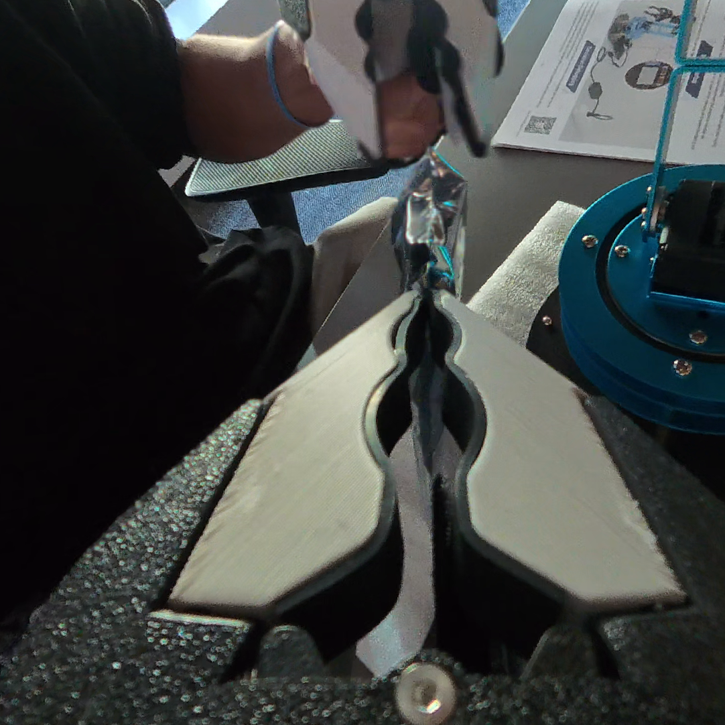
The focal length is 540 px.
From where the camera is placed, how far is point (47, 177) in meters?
0.36

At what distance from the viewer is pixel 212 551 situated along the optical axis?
0.240 feet

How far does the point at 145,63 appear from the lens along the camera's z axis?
42.9 centimetres

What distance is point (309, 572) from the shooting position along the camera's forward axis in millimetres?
69

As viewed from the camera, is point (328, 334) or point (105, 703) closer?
point (105, 703)

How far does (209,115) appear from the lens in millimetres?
460

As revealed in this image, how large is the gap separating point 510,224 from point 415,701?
0.34m

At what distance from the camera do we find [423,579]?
9.87 inches

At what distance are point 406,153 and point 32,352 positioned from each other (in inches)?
9.98

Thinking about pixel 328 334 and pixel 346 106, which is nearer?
pixel 346 106

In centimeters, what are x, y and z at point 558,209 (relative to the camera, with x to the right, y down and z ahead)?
(13.2, -10.2, 34.1)

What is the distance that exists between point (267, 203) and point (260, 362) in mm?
259

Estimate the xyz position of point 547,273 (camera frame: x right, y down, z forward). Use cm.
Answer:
(11.5, -5.5, 31.6)

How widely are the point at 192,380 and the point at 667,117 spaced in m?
0.36

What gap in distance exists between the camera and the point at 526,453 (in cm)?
8.2

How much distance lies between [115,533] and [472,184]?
36.4 cm

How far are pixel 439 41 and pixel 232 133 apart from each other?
11.30 inches

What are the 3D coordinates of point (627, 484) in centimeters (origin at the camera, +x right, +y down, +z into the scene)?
(3.9, 1.8, 7.5)

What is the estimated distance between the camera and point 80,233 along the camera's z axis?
1.238ft

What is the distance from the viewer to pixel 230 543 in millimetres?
74

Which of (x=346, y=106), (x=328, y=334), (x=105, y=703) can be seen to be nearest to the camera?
(x=105, y=703)

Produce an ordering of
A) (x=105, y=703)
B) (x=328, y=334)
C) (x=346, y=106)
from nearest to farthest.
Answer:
(x=105, y=703) < (x=346, y=106) < (x=328, y=334)
